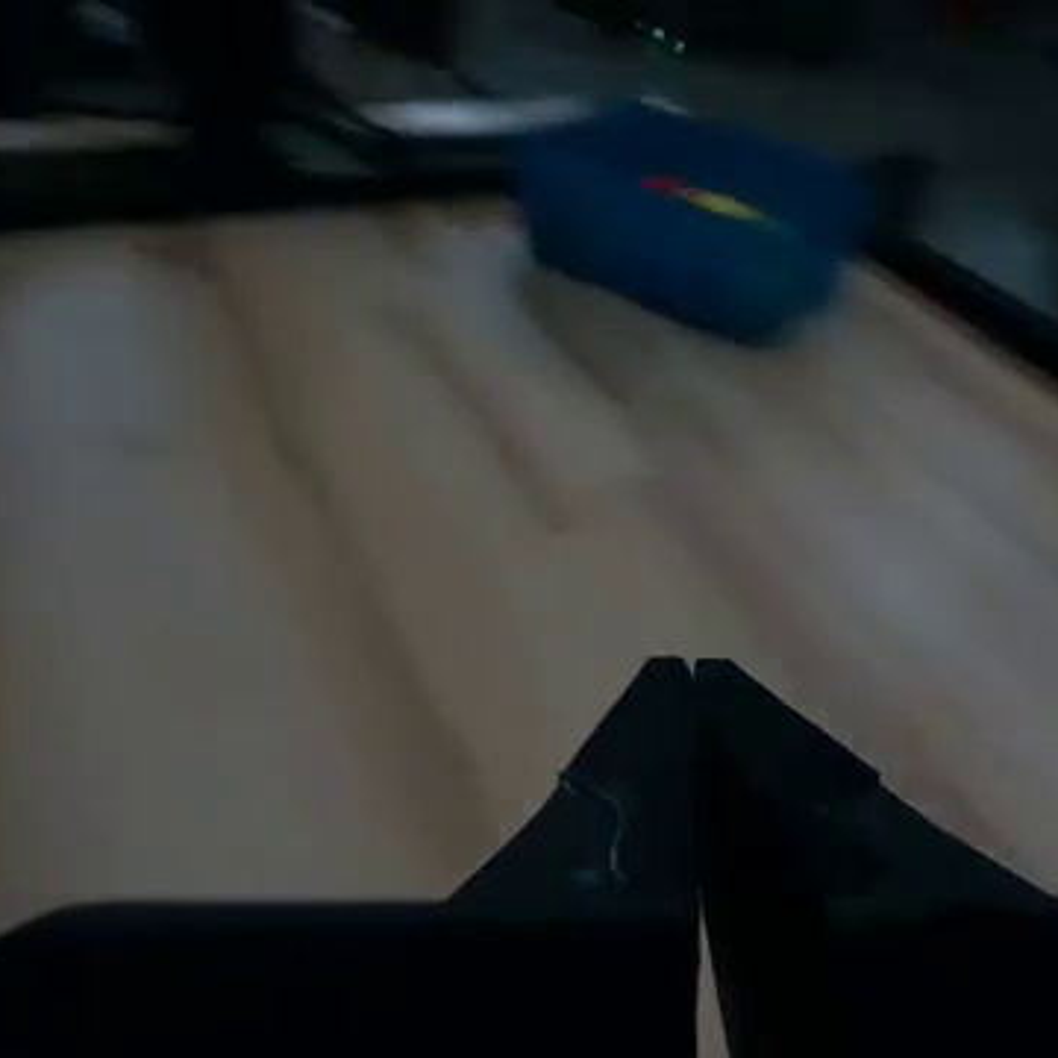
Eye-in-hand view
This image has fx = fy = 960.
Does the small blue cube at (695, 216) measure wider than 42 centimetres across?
no

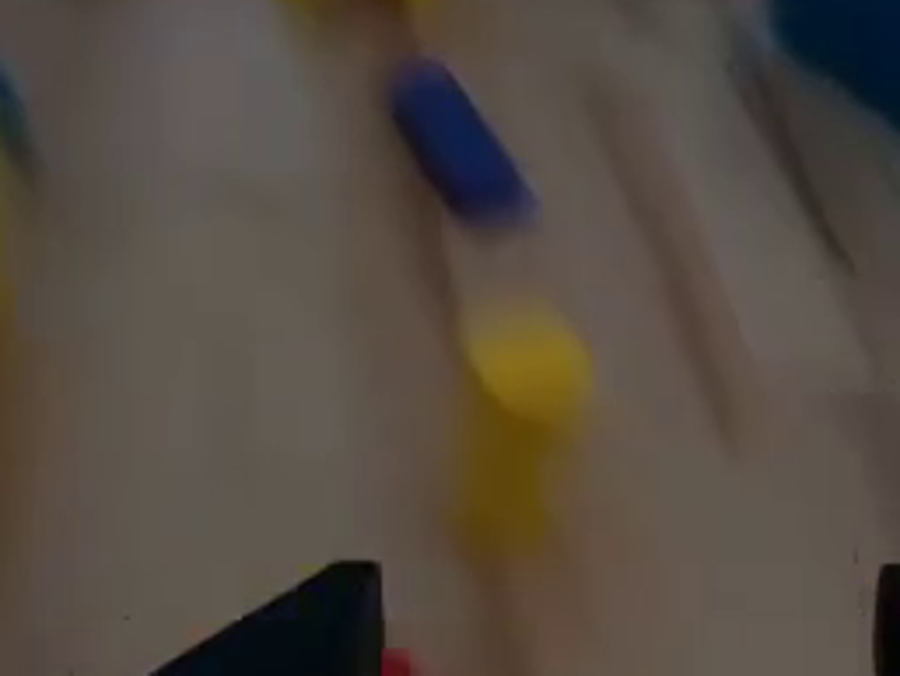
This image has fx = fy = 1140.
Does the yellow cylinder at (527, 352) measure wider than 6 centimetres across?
no

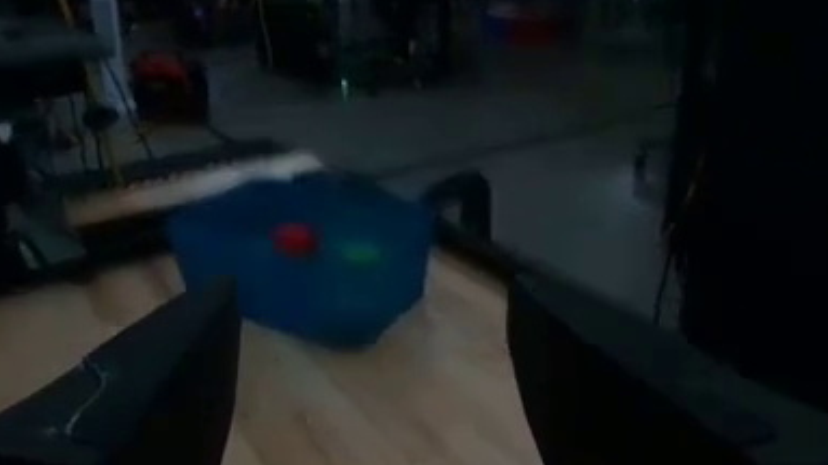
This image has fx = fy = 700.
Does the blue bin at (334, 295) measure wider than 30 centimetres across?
no

